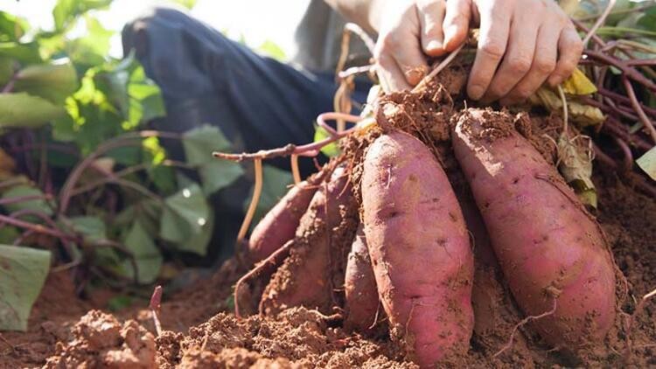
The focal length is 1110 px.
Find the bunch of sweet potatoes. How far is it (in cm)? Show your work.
Location: (439, 243)
Edges: (253, 235), (607, 248)
Span in pixels = sqrt((607 - 253)^2 + (248 - 235)^2) = 354 px
Physical span: about 24.7 cm
Depth = focal length * physical span / span in pixels = 1110 * 24.7 / 354 = 77.4 cm
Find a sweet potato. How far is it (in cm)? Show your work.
Location: (537, 232)
Edges: (471, 109), (596, 338)
Span in pixels = sqrt((596 - 471)^2 + (338 - 109)^2) = 261 px
Physical span: about 18.1 cm
Depth = focal length * physical span / span in pixels = 1110 * 18.1 / 261 = 77.0 cm
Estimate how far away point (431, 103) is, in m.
0.84
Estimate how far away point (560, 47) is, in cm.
83.5
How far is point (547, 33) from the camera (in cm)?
82.9
